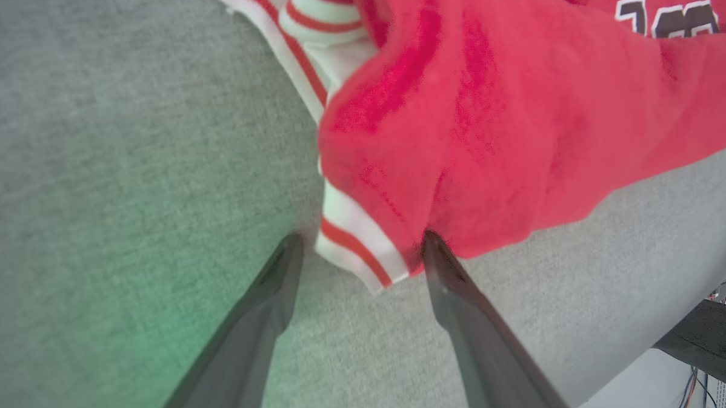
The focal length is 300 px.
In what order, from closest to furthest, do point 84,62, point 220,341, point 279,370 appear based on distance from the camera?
point 220,341, point 84,62, point 279,370

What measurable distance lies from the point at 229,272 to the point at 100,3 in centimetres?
9.8

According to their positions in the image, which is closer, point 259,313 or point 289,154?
point 259,313

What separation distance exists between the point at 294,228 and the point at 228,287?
0.032 metres

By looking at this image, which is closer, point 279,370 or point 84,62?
point 84,62

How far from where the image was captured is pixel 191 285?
0.107 m

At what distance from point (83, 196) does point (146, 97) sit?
3.8cm

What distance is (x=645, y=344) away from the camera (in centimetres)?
22.3

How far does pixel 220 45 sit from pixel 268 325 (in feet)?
0.300

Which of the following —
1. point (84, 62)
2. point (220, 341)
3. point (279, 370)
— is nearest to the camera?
point (220, 341)

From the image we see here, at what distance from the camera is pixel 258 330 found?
6.8 cm

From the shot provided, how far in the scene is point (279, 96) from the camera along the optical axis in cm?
10.5

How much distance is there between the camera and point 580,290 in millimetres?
177

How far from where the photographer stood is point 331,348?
12.7 centimetres

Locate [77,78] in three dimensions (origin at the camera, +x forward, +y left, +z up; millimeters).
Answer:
(89, 91, 40)

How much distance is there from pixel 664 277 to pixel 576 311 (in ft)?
0.317

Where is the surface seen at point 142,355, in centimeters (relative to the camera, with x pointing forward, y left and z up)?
(10.6, 7.9, -5.5)

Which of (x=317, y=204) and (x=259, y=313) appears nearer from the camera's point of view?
(x=259, y=313)

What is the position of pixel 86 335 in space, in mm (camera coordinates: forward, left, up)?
(100, 95, -45)

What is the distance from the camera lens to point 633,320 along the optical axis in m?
0.208

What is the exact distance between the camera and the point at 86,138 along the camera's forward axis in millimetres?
92

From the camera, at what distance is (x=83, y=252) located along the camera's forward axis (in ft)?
0.315

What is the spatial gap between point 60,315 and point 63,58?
0.084 m
